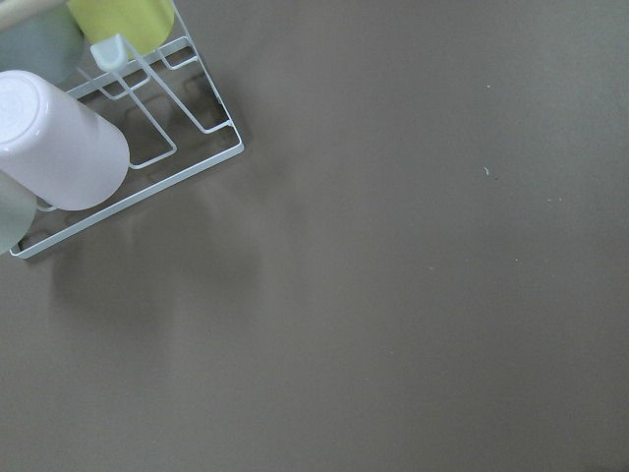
| Distance (the spot at pixel (582, 240), the spot at pixel (216, 279)) (centimetres) | 33 |
| more distant: the spot at pixel (6, 65) or the spot at pixel (247, 176) | spot at pixel (247, 176) |
| the spot at pixel (518, 219) depth (centimetres) | 41 |
